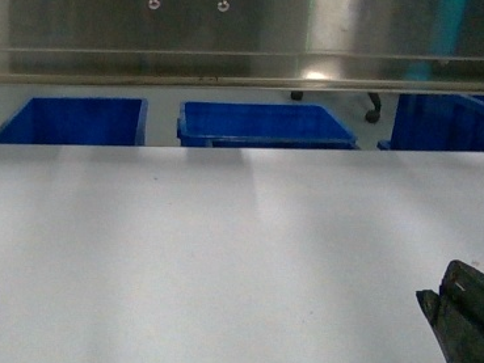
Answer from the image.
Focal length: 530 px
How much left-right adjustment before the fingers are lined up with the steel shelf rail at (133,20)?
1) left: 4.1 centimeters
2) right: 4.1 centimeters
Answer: 1
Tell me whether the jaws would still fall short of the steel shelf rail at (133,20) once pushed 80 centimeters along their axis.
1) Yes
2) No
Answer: 2
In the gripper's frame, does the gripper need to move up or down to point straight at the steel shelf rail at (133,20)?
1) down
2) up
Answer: 1
